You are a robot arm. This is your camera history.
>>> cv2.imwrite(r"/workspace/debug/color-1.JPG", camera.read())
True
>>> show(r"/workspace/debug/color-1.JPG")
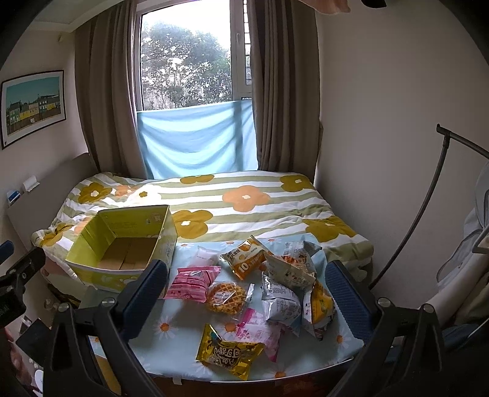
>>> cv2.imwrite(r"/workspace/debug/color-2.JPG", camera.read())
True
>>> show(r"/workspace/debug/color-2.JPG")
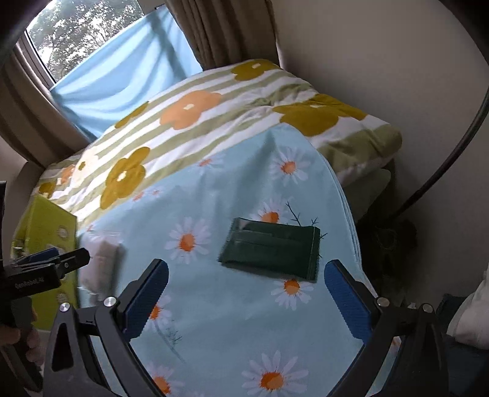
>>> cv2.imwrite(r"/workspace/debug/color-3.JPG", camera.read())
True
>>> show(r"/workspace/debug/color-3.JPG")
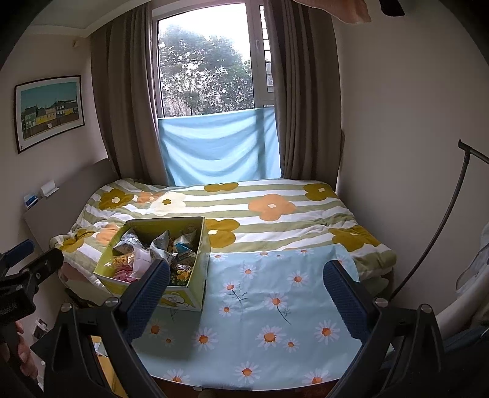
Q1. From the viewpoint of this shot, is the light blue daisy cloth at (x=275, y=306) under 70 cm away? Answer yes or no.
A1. yes

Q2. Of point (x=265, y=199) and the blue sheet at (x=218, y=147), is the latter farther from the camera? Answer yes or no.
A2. yes

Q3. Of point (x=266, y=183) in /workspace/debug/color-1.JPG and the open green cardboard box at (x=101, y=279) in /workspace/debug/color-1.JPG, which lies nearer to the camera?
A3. In the comparison between point (x=266, y=183) in /workspace/debug/color-1.JPG and the open green cardboard box at (x=101, y=279) in /workspace/debug/color-1.JPG, the closer to the camera is the open green cardboard box at (x=101, y=279) in /workspace/debug/color-1.JPG.

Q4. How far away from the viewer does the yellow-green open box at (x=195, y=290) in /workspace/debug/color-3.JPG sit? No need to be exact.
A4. The yellow-green open box at (x=195, y=290) in /workspace/debug/color-3.JPG has a depth from the camera of 39 cm.

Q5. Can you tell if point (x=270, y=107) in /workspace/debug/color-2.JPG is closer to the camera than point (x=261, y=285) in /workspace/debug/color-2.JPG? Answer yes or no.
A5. no

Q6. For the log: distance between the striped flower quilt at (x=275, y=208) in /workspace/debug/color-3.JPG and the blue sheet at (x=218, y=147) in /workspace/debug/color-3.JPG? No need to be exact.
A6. The actual distance between the striped flower quilt at (x=275, y=208) in /workspace/debug/color-3.JPG and the blue sheet at (x=218, y=147) in /workspace/debug/color-3.JPG is close to 84 cm.

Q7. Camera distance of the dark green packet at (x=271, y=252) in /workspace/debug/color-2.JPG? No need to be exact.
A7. The distance from the camera to the dark green packet at (x=271, y=252) in /workspace/debug/color-2.JPG is 18 cm.

